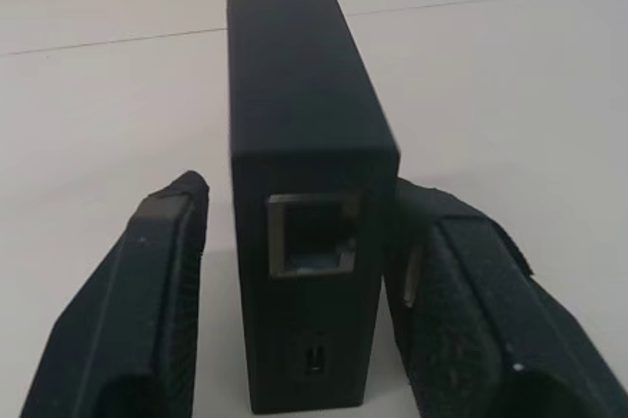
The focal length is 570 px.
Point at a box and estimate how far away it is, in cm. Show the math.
Location: (310, 189)
Edges: (232, 204), (392, 200)
Span in pixels = √((392 − 232)² + (204 − 200)²) = 160 px
Actual span ≈ 2.1 cm
Depth = focal length × actual span / span in pixels = 570 × 2.1 / 160 = 7.5 cm
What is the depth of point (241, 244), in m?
0.080
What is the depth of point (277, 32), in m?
0.101
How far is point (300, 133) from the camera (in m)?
0.075
